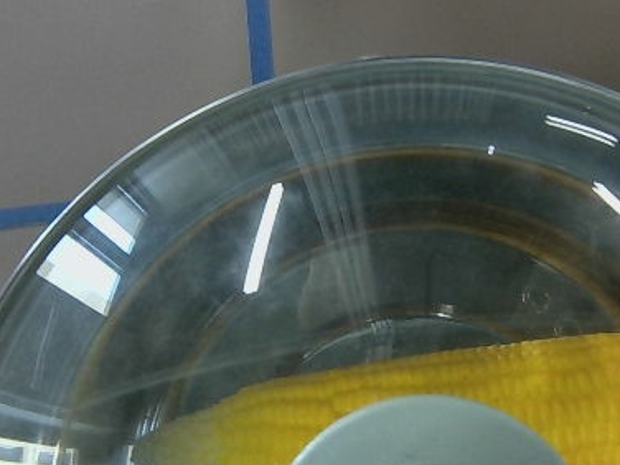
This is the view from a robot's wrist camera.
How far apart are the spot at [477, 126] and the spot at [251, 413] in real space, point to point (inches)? 4.2
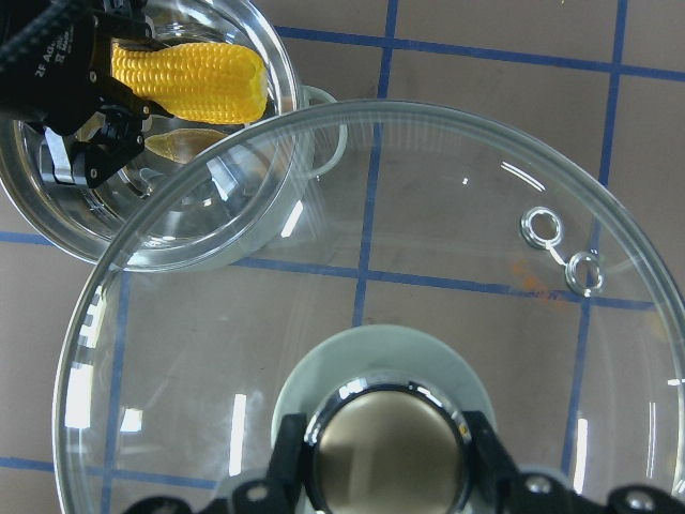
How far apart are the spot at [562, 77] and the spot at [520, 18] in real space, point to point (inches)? 2.9
